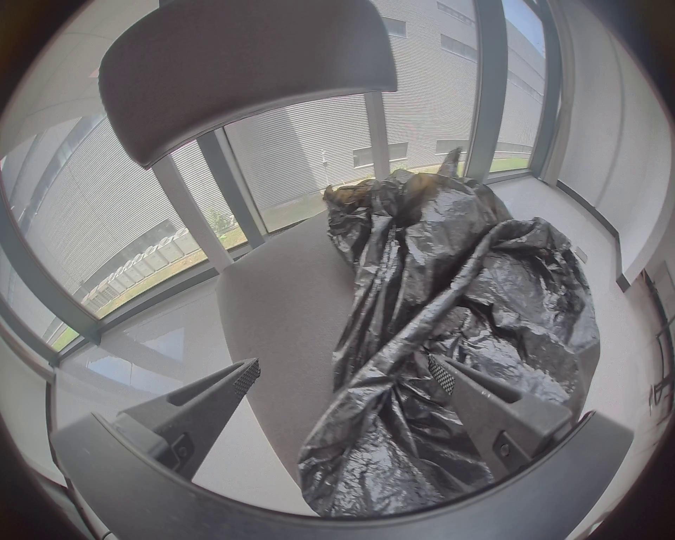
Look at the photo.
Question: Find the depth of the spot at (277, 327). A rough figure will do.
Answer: approx. 7 in

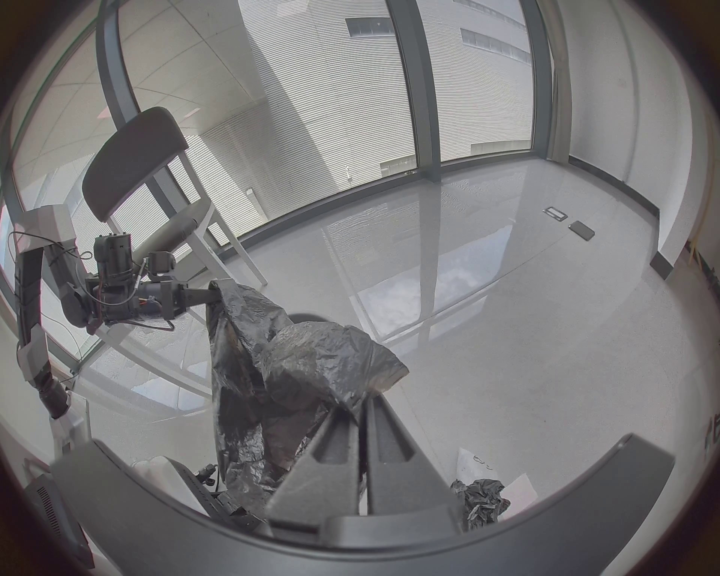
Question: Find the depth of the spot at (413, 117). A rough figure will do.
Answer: approx. 36 in

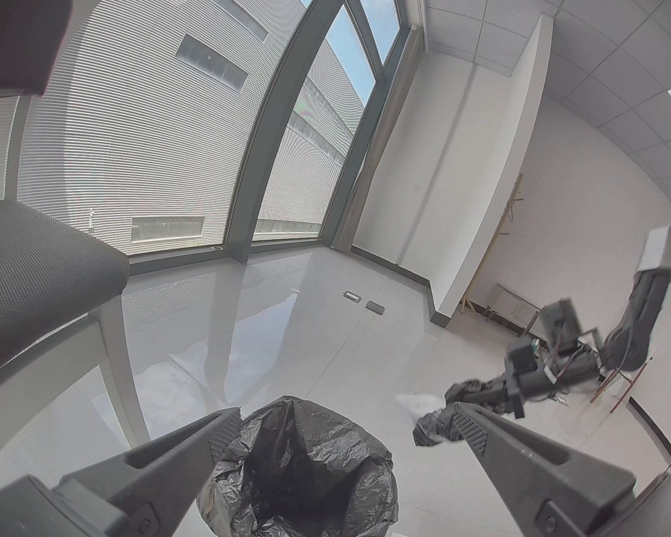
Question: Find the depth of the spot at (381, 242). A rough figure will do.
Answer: approx. 114 in

